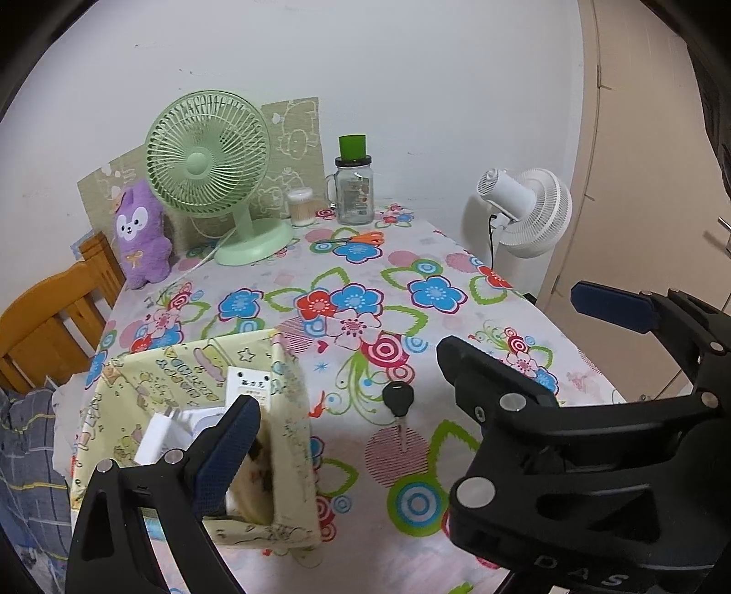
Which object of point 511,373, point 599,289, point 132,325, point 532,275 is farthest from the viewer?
point 532,275

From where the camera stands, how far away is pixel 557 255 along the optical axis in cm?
110.5

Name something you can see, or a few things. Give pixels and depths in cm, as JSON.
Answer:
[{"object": "black-headed key", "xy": [399, 403], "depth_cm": 26.5}, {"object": "floral tablecloth", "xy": [366, 274], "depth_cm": 42.7}, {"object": "yellow patterned storage box", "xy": [192, 425], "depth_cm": 23.4}]

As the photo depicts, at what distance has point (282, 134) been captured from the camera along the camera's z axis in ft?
1.630

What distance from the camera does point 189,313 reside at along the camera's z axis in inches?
15.17

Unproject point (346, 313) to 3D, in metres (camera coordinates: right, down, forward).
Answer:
(-0.029, -0.008, 0.367)

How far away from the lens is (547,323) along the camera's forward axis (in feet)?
1.095

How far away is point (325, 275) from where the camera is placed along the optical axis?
433 mm

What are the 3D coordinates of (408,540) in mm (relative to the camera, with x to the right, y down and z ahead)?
(32, 175, 170)

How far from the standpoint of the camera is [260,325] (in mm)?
355

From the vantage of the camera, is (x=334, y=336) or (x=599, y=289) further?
(x=334, y=336)

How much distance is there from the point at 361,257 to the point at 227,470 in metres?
0.418

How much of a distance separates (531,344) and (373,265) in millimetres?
265

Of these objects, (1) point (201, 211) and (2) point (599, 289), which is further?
(1) point (201, 211)

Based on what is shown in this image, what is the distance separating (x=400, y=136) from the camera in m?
0.599

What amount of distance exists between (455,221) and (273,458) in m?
0.872

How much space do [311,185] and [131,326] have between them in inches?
19.52

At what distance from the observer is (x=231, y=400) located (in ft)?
0.638
